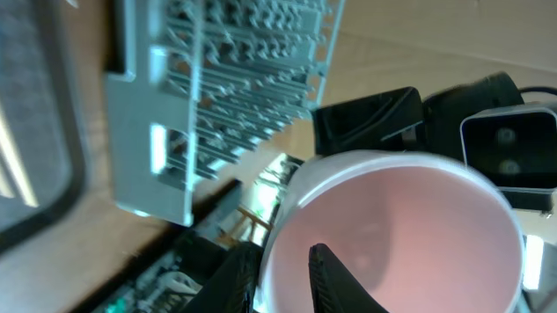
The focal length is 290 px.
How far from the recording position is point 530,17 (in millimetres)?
606

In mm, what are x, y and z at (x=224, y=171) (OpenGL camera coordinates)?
(-107, -31, -570)

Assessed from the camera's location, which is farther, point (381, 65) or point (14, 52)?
point (381, 65)

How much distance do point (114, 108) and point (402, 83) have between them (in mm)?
693

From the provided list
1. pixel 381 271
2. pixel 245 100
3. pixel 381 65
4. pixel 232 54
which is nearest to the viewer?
pixel 381 271

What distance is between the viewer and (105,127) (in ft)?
0.944

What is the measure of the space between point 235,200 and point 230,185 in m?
0.037

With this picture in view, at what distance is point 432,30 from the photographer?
26.93 inches

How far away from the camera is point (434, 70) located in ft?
2.330

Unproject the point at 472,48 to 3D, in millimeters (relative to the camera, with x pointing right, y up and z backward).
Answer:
(455, 253, -664)

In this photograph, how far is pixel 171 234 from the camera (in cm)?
45.5

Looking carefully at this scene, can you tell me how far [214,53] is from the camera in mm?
393

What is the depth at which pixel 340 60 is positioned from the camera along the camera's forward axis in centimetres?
79.8

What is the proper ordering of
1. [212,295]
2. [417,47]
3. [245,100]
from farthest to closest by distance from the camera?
[417,47], [245,100], [212,295]

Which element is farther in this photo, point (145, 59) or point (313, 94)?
point (313, 94)

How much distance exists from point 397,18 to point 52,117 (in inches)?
29.30

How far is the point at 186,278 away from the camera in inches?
17.77

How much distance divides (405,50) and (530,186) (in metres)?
0.670

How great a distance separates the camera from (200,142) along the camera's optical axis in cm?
40.9

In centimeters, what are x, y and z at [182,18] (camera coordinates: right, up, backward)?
(-7.8, 11.2, -23.2)

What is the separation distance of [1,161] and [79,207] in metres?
0.092

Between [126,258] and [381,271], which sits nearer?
[381,271]

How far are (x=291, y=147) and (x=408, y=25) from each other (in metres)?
0.474
